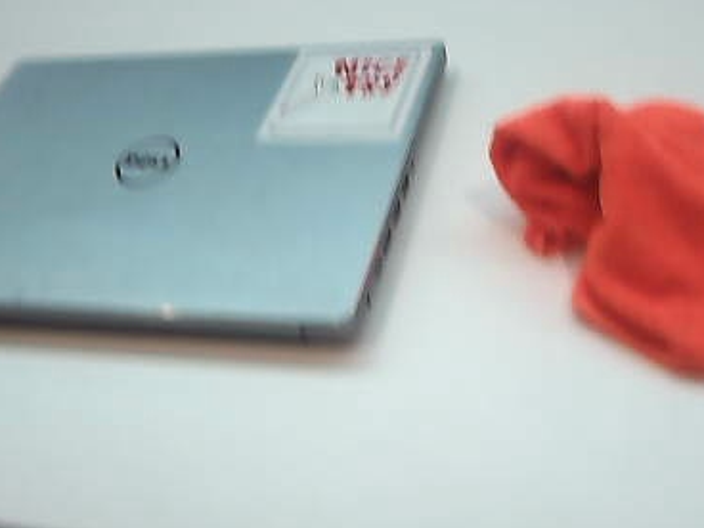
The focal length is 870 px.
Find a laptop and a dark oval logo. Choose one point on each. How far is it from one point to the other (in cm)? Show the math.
Laptop: pixel (199, 192), depth ≈ 49.3 cm
Dark oval logo: pixel (152, 155), depth ≈ 52.6 cm
Offset across the image ≈ 4.5 cm
Depth offset = 52.6 − 49.3 = 3.3 cm
Straight-line distance = √(offset across the image² + depth offset²) = √(4.5² + 3.3²) = 5.6 cm
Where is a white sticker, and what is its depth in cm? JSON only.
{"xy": [339, 96], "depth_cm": 52.7}
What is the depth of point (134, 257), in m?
0.466
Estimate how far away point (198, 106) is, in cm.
55.2
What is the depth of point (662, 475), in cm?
34.4
